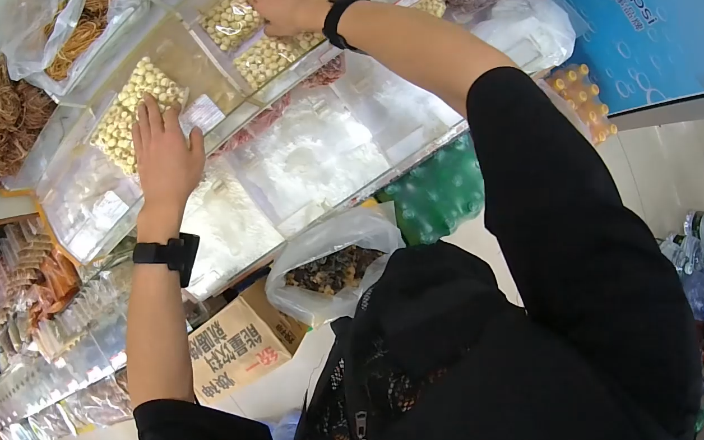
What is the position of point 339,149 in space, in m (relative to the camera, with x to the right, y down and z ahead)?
(-0.024, -0.152, 0.742)

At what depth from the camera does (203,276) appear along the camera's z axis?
2.565 feet

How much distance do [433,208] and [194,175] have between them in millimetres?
639

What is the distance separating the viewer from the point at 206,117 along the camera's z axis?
0.46m

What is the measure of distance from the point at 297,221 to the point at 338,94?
0.29 m

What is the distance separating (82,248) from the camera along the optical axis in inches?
19.85

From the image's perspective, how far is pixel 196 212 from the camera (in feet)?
2.47

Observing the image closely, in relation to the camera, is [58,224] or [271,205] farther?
[271,205]

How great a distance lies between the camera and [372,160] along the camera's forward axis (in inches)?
30.04

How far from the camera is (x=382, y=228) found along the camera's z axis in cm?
73.3

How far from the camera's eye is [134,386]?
27.7 centimetres

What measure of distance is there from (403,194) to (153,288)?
0.68m

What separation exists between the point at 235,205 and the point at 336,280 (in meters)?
0.30

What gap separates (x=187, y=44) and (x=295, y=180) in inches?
15.36

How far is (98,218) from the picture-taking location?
19.34 inches

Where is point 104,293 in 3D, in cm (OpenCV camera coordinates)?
(-61.9, 18.1, 69.4)

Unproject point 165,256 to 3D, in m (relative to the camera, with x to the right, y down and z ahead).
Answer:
(-0.196, 0.037, 0.326)

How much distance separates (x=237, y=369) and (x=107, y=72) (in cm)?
70.3

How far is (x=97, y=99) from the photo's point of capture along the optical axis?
17.55 inches
